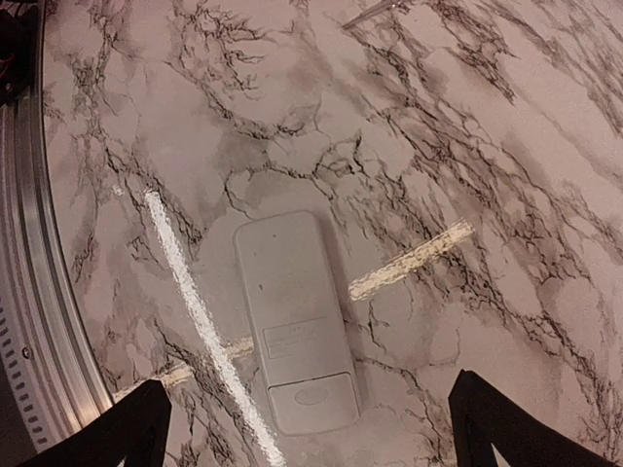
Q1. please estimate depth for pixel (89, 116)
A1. about 25.6 centimeters

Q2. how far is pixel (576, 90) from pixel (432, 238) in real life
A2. about 21.4 centimeters

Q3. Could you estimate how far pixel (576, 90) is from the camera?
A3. about 21.8 centimeters

